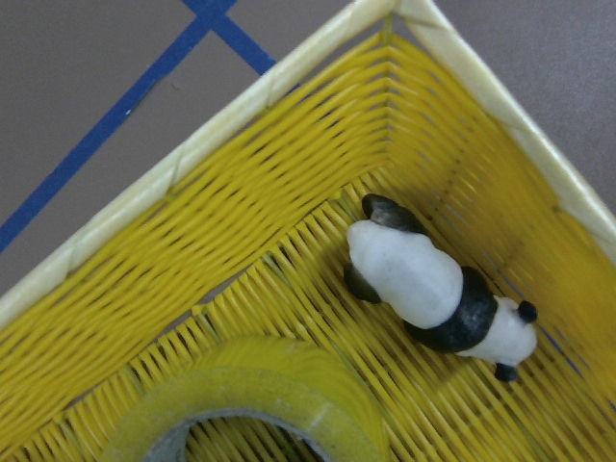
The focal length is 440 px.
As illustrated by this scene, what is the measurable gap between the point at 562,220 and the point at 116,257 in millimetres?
153

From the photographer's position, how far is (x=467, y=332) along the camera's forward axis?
0.155 meters

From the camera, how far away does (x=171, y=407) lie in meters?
0.159

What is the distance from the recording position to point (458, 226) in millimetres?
193

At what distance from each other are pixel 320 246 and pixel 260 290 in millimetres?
35

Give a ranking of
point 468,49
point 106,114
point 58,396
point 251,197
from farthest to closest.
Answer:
point 106,114
point 58,396
point 251,197
point 468,49

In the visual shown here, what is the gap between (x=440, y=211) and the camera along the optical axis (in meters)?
0.195

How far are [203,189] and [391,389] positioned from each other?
0.121 m

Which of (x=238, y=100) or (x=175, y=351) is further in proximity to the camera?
(x=175, y=351)

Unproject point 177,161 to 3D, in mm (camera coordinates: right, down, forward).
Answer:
(-44, -23, 151)

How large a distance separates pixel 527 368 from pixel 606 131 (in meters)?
0.111

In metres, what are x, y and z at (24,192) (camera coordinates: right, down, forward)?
(-0.146, -0.019, 0.228)

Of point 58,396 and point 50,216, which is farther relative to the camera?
point 50,216

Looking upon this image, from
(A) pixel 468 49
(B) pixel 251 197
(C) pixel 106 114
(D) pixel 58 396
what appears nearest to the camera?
(A) pixel 468 49

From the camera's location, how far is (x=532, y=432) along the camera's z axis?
0.625 ft

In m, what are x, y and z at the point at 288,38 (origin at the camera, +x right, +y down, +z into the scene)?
(-0.010, -0.093, 0.215)

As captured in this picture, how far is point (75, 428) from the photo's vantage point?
213mm

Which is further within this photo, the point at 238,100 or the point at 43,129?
the point at 43,129

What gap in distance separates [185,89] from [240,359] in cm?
13.4

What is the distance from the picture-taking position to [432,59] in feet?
0.496

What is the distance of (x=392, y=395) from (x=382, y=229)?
8.3 cm

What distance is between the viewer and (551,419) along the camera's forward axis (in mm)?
191

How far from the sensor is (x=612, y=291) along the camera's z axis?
0.141 m
